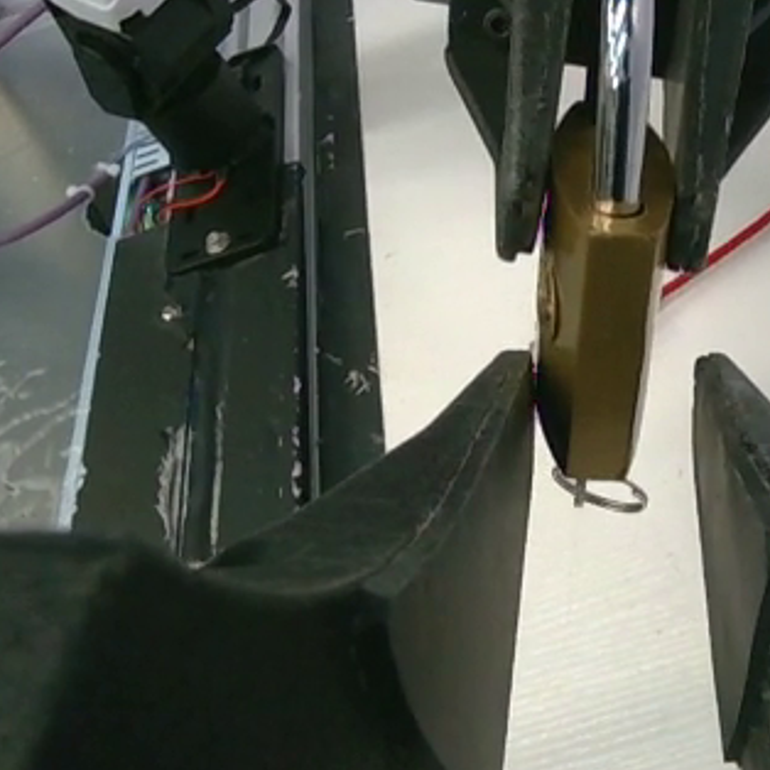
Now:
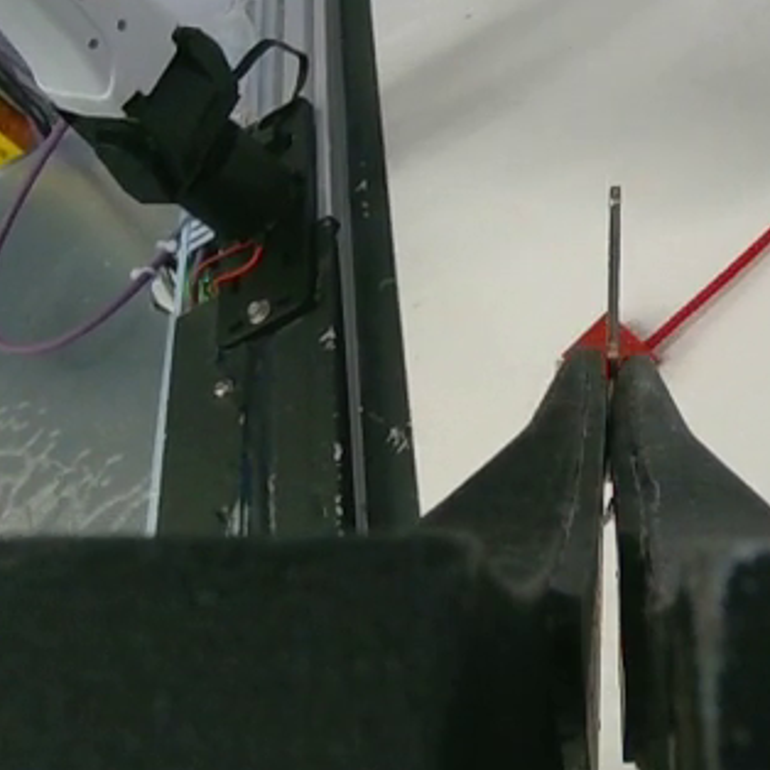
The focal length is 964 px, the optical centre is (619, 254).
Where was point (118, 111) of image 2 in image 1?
[115, 25]
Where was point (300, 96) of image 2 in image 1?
[273, 43]
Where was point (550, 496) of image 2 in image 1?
on the gripper
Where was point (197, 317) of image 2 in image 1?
[142, 241]
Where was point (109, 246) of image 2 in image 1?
[34, 161]
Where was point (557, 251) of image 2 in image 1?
hidden
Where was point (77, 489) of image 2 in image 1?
out of view
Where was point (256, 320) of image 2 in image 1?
[213, 250]
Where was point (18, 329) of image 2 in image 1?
out of view
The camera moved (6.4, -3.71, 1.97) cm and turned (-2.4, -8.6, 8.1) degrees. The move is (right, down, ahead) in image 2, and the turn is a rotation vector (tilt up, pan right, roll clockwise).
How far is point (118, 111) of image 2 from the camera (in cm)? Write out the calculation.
Match in image 1: (115, 25)
Lens distortion: small
With the camera's turn undone = (115, 25) rotated by (2.4, 8.6, -8.1) degrees = (255, 58)
Disparity in x = 255 - 118 = 137 px
Pixels from centre = 255 - 619 = -364 px
Depth = (focal length * move right - pixels from centre * move ahead) / disparity = (964 * 6.4 - (-364) * 1.97) / 137 = (6169.6 - (-717.08)) / 137 = 6886.68 / 137 = 50.3 cm
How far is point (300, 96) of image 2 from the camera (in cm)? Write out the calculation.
Match in image 1: (273, 43)
Lens distortion: small
With the camera's turn undone = (273, 43) rotated by (2.4, 8.6, -8.1) degrees = (399, 50)
Disparity in x = 399 - 300 = 99 px
Pixels from centre = 399 - 619 = -220 px
Depth = (focal length * move right - pixels from centre * move ahead) / disparity = (964 * 6.4 - (-220) * 1.97) / 99 = (6169.6 - (-433.4)) / 99 = 6603 / 99 = 66.7 cm
